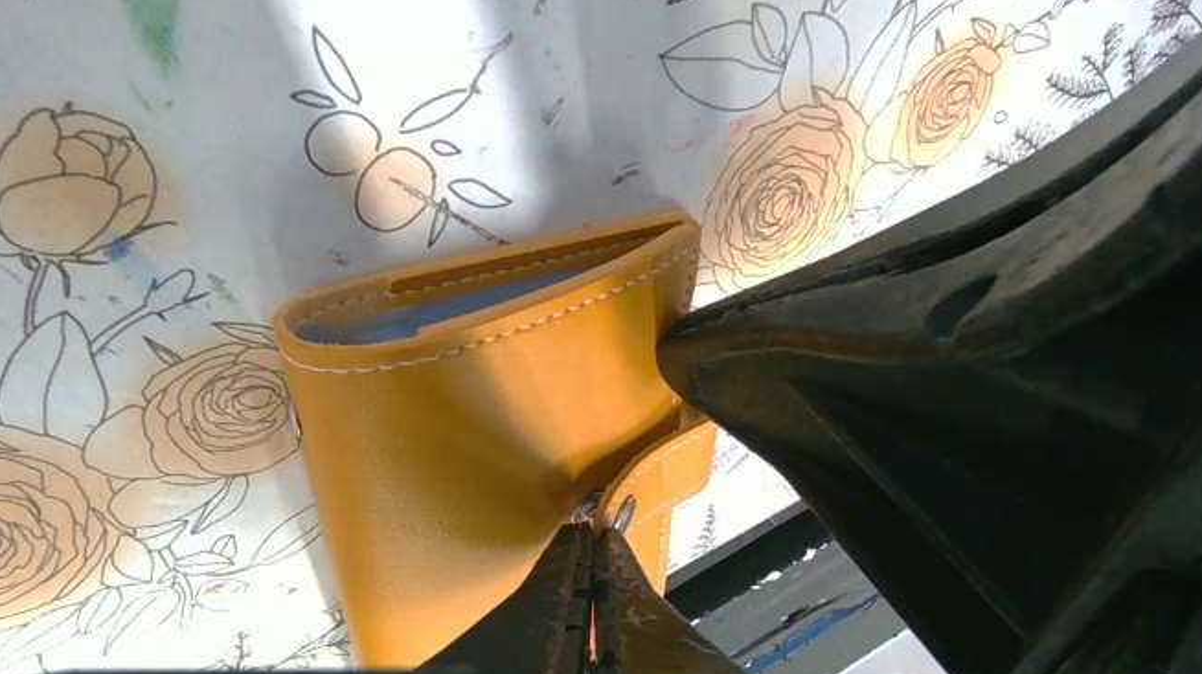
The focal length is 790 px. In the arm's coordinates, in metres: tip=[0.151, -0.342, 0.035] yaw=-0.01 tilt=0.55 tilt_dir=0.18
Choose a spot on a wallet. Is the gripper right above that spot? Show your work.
Wallet: at (497, 425)
Spot straight below the gripper: (529, 460)
Error right in the image ≈ -0.013 m
Error up in the image ≈ 0.032 m
Image right, in the arm's axes = (cos(yaw), sin(yaw)) = (cos(-0.01), sin(-0.01)) = (1.000, -0.010)
Image up, in the arm's axes = (-sin(yaw), cos(yaw)) = (0.010, 1.000)
Move = error right × image right + error up × image up = -0.013 × (1.000, -0.010) + 0.032 × (0.010, 1.000) = (-0.013, 0.032) m
Goal = tip + move = (0.151, -0.342) + (-0.013, 0.032) = (0.138, -0.310) m
Length of the move = √((-0.013)² + 0.032²) = 0.035 m
Lined up (within 0.02 m)? 0.035 ≥ 0.02, so no
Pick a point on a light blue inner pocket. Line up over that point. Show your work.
Light blue inner pocket: at (394, 324)
Spot straight below the gripper: (529, 460)
Error right in the image ≈ -0.022 m
Error up in the image ≈ 0.048 m
Image right, in the arm's axes = (cos(yaw), sin(yaw)) = (cos(-0.01), sin(-0.01)) = (1.000, -0.010)
Image up, in the arm's axes = (-sin(yaw), cos(yaw)) = (0.010, 1.000)
Move = error right × image right + error up × image up = -0.022 × (1.000, -0.010) + 0.048 × (0.010, 1.000) = (-0.022, 0.048) m
Goal = tip + move = (0.151, -0.342) + (-0.022, 0.048) = (0.129, -0.294) m
Length of the move = √((-0.022)² + 0.048²) = 0.053 m
Lined up to begin with (within 0.02 m)? 0.053 ≥ 0.02, so no
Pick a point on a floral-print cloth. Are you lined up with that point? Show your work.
Floral-print cloth: at (118, 162)
Spot straight below the gripper: (529, 460)
Error right in the image ≈ -0.049 m
Error up in the image ≈ 0.077 m
Image right, in the arm's axes = (cos(yaw), sin(yaw)) = (cos(-0.01), sin(-0.01)) = (1.000, -0.010)
Image up, in the arm's axes = (-sin(yaw), cos(yaw)) = (0.010, 1.000)
Move = error right × image right + error up × image up = -0.049 × (1.000, -0.010) + 0.077 × (0.010, 1.000) = (-0.048, 0.077) m
Goal = tip + move = (0.151, -0.342) + (-0.048, 0.077) = (0.103, -0.265) m
Length of the move = √((-0.048)² + 0.077²) = 0.091 m
Lined up (within 0.02 m)? 0.091 ≥ 0.02, so no
